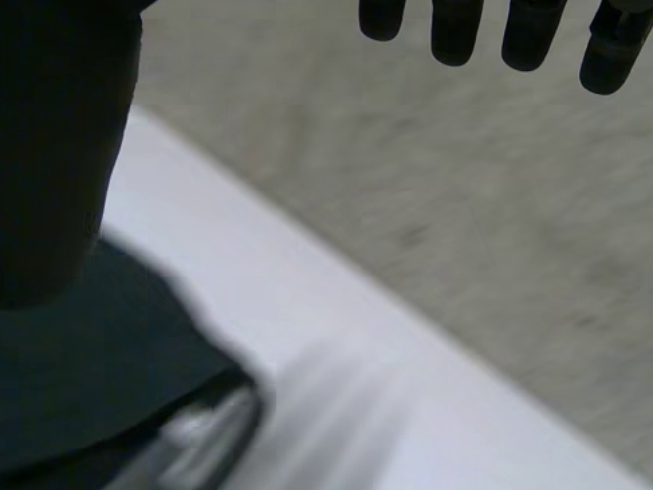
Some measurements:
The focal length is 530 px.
How far is the spot at pixel <270, 199> from me, looking through this camera?
65.7 cm
So how far is the spot at pixel <484, 94> from the spot at pixel <606, 98>?
11.5 cm
The spot at pixel <464, 116> — depth?
54.5 cm
